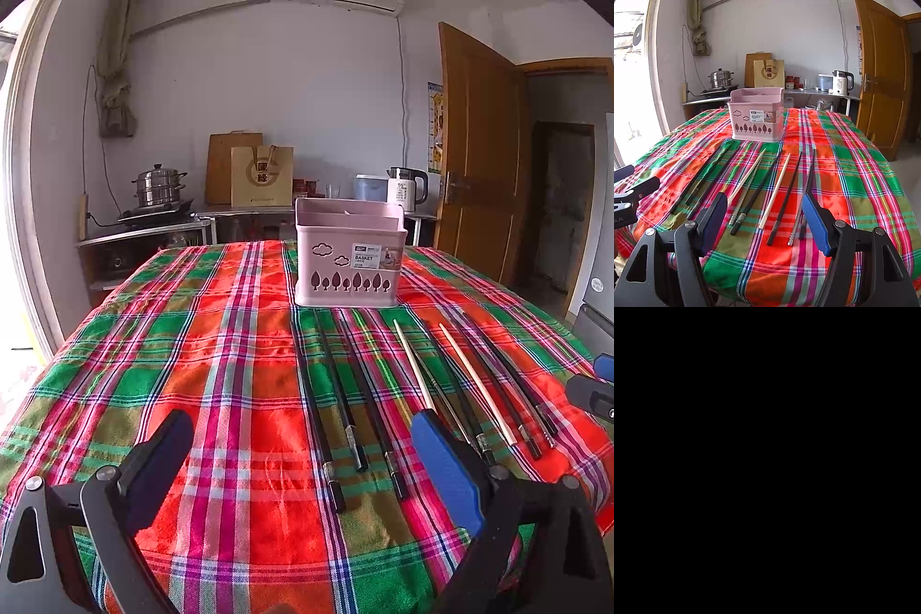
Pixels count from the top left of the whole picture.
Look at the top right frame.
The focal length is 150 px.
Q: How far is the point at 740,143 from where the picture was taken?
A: 15.6in.
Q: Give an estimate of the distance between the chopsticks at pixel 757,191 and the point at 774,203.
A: 1.5in.
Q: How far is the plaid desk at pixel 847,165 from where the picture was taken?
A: 11.4in.
